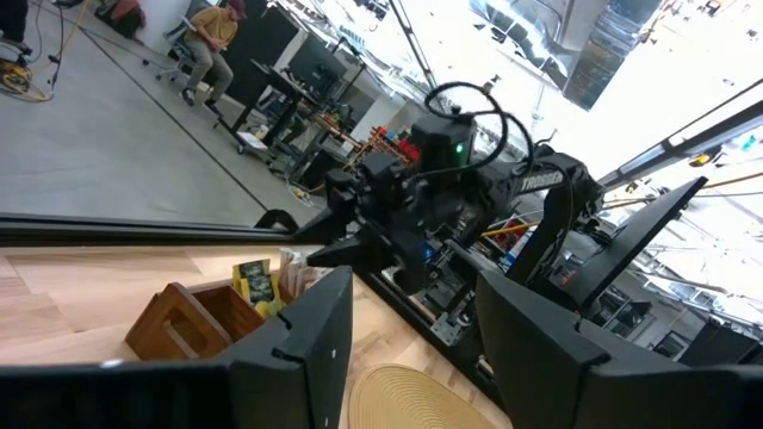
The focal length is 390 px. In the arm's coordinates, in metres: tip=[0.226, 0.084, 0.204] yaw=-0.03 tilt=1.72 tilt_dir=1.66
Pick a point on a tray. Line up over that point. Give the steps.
Tray: pixel (196, 321)
Going straight down, the gripper lands: below the picture
Error right in the picture ≈ -0.070 m
Error up in the picture ≈ 0.183 m
Picture right, in the arm's axes = (cos(yaw), sin(yaw)) = (cos(-0.03), sin(-0.03)) = (1.000, -0.030)
Picture up, in the arm's axes = (-sin(yaw), cos(yaw)) = (0.030, 1.000)
Move = error right · picture right + error up · picture up = -0.070 · (1.000, -0.030) + 0.183 · (0.030, 1.000) = (-0.065, 0.185) m
Goal = tip + move = (0.226, 0.084) + (-0.065, 0.185) = (0.161, 0.269) m
Distance to move = √((-0.065)² + 0.185²) = 0.196 m
Lined up before the move (within 0.02 m)? 0.196 ≥ 0.02, so no
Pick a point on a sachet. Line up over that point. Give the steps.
Sachet: pixel (254, 284)
Going straight down, the gripper lands: below the picture
Error right in the picture ≈ -0.056 m
Error up in the picture ≈ 0.281 m
Picture right, in the arm's axes = (cos(yaw), sin(yaw)) = (cos(-0.03), sin(-0.03)) = (1.000, -0.030)
Picture up, in the arm's axes = (-sin(yaw), cos(yaw)) = (0.030, 1.000)
Move = error right · picture right + error up · picture up = -0.056 · (1.000, -0.030) + 0.281 · (0.030, 1.000) = (-0.048, 0.283) m
Goal = tip + move = (0.226, 0.084) + (-0.048, 0.283) = (0.178, 0.367) m
Distance to move = √((-0.048)² + 0.283²) = 0.287 m
Lined up before the move (within 0.02 m)? 0.287 ≥ 0.02, so no
